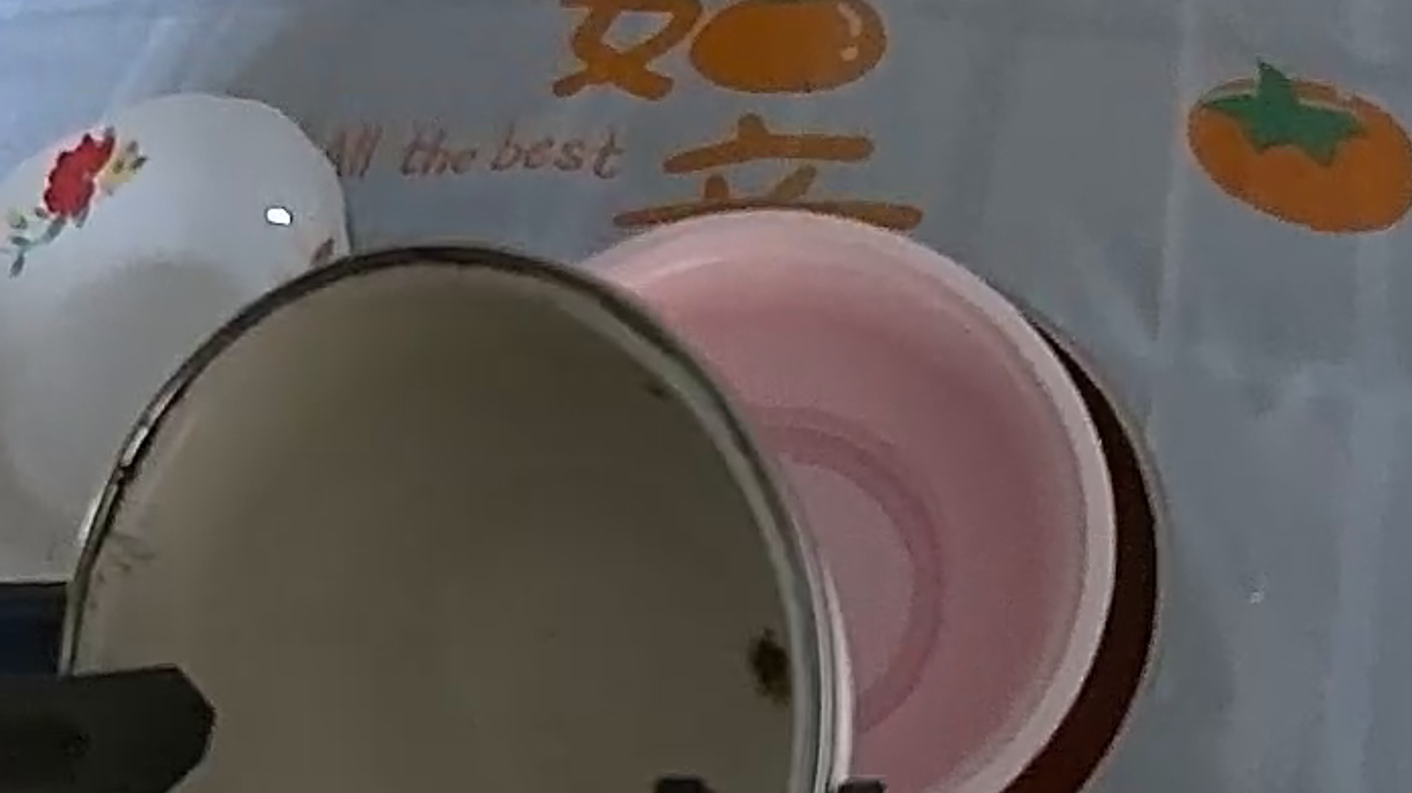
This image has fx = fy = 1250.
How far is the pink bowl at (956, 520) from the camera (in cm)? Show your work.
True size: about 10.5 cm
Edges: (774, 211), (1047, 739)
Size in the image = sqrt((1047 - 774)^2 + (739 - 211)^2) = 594 px
Distance = focal length * true size / size in the image = 1250 * 10.5 / 594 = 22.1 cm
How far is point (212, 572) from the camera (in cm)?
16.1
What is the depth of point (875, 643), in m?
0.25
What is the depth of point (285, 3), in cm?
40.2
